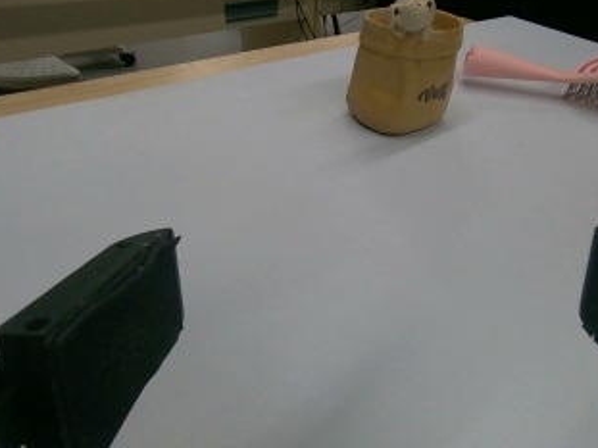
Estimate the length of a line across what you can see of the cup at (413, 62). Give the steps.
Real size: about 7.6 cm
Endpoints: (358, 50), (455, 72)
Size in pixels = sqrt((455 - 358)^2 + (72 - 50)^2) = 99 px
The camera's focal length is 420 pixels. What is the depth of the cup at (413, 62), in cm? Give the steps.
Distance = focal length * real size / size in pixels = 420 * 7.6 / 99 = 32.2 cm
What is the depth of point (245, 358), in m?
0.17
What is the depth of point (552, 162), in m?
0.32
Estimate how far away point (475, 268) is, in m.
0.22
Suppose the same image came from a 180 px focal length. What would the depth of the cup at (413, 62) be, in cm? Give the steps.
Distance = focal length * real size / size in pixels = 180 * 7.6 / 99 = 13.8 cm
